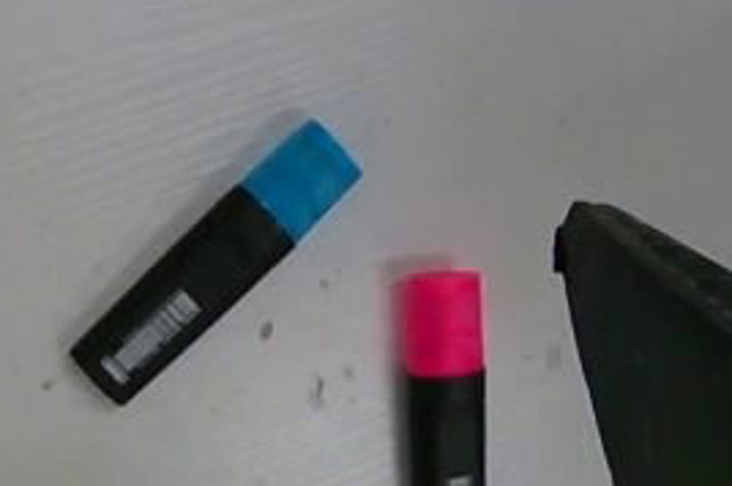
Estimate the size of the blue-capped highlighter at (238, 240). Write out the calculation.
Physical size ≈ 10.4 cm
Opposite edges: (95, 384), (337, 143)
Apparent size = √((337 - 95)² + (384 - 143)²) = 342 px
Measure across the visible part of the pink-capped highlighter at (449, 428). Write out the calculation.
Physical size ≈ 2.5 cm
Opposite edges: (409, 431), (485, 427)
Apparent size = √((485 - 409)² + (431 - 427)²) = 76 px
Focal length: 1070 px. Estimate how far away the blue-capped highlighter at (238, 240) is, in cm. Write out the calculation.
Depth = focal length × physical size / apparent size = 1070 × 10.4 / 342 = 32.5 cm
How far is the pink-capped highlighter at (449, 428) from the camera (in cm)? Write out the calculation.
Depth = focal length × physical size / apparent size = 1070 × 2.5 / 76 = 35.2 cm
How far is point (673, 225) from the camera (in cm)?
39.7
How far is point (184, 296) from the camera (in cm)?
32.4
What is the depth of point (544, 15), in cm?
38.2
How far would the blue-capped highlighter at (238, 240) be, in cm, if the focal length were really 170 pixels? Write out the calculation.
Depth = focal length × physical size / apparent size = 170 × 10.4 / 342 = 5.2 cm
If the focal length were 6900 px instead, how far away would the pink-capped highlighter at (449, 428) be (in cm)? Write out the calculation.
Depth = focal length × physical size / apparent size = 6900 × 2.5 / 76 = 227.0 cm
